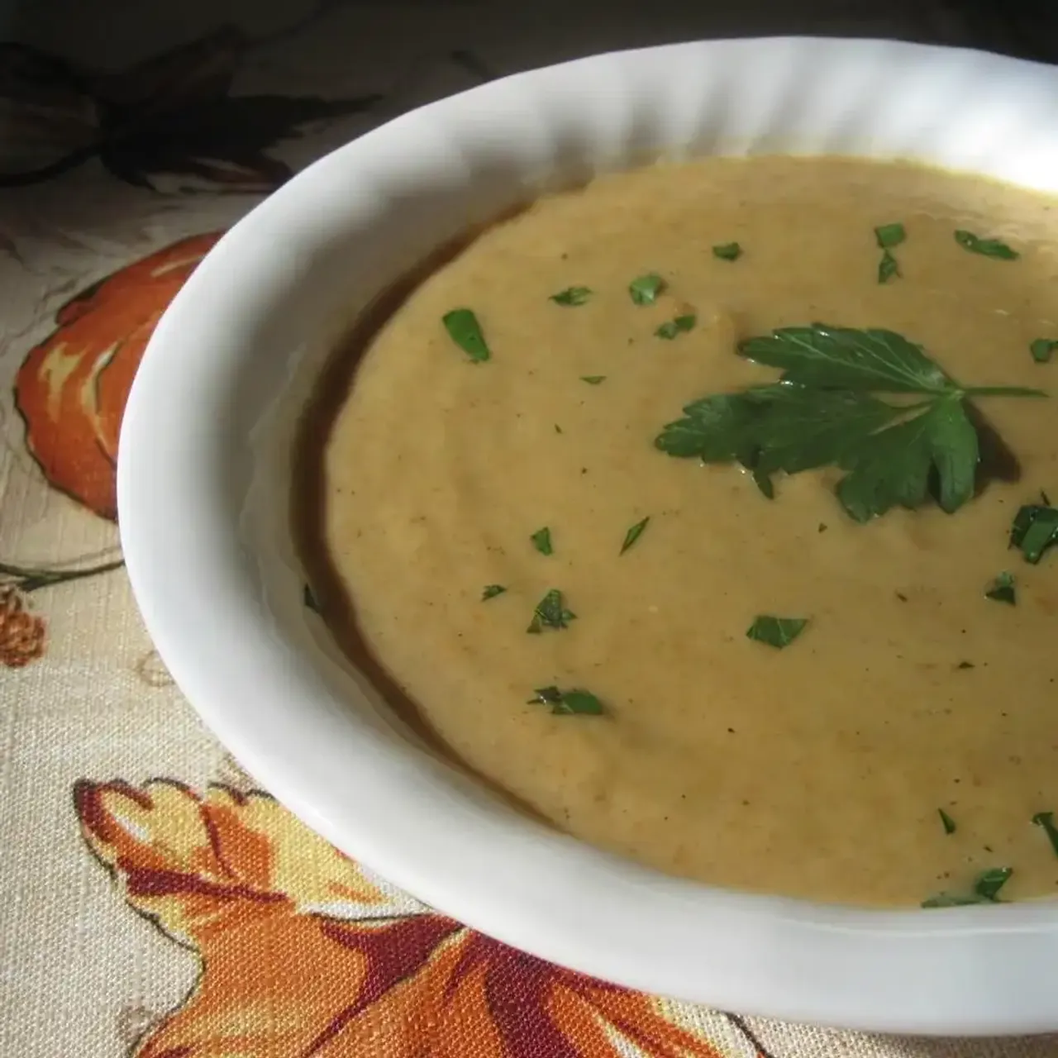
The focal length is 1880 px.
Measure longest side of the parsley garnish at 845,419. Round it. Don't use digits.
five centimetres
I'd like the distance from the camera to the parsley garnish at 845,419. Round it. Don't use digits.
twenty-five centimetres
